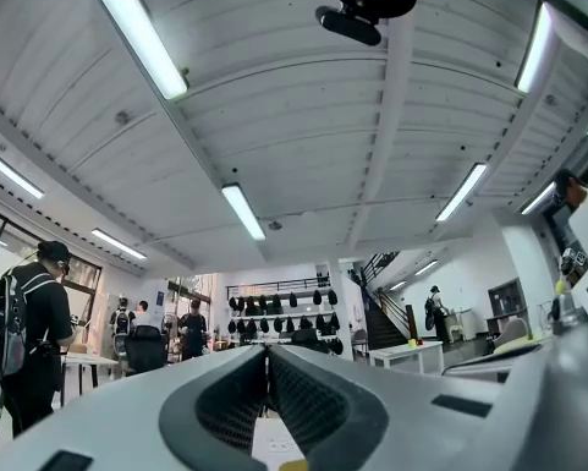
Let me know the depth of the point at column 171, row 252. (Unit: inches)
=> 146.4 in
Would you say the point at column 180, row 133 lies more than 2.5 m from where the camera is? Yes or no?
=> No
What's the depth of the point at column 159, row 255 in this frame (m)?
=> 3.756 m
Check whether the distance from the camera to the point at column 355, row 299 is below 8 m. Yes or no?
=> Yes
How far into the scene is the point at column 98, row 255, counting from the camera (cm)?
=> 312.1 cm
